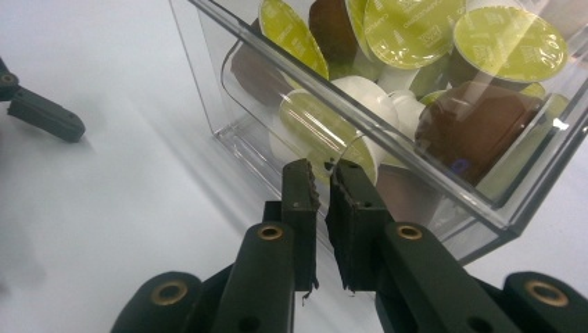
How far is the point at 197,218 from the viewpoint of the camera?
0.186 metres

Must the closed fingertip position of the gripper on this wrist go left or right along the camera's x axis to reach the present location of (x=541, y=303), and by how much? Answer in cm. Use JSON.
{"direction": "right", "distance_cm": 3.5}

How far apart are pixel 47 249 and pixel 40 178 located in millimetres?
54

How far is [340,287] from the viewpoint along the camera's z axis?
0.166 m

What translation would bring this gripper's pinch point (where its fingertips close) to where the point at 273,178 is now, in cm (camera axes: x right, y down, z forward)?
(-2.2, -0.1, 9.0)

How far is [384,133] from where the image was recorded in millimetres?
73

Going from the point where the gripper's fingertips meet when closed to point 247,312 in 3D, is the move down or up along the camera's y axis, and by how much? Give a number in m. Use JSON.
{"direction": "down", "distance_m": 0.017}

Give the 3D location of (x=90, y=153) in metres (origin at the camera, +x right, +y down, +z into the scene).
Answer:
(-0.142, -0.010, 0.211)

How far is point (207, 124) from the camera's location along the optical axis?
226mm

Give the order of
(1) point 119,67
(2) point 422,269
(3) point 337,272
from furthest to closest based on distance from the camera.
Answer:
(1) point 119,67
(3) point 337,272
(2) point 422,269

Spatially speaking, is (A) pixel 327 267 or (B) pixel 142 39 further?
(B) pixel 142 39

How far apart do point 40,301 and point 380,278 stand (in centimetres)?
18.4

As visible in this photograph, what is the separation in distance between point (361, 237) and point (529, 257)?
161mm

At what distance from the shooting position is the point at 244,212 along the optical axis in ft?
0.619

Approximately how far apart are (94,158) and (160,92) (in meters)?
0.072

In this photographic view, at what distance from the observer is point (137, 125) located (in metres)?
0.225

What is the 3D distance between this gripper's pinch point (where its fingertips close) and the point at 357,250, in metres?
0.036

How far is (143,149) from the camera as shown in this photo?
21.4 cm

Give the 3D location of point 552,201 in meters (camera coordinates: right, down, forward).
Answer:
(0.172, 0.023, 0.197)

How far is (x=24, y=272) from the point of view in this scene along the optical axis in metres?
0.168

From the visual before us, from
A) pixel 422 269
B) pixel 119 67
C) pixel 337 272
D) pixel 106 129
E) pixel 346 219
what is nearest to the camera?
pixel 422 269

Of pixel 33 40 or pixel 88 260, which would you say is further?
pixel 33 40

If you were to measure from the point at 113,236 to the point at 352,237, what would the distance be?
0.161 metres

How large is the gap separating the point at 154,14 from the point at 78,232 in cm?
22.8

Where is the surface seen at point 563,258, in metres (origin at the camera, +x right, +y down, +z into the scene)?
(0.161, 0.054, 0.177)

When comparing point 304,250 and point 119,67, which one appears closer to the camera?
point 304,250

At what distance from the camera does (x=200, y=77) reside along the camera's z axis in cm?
17.0
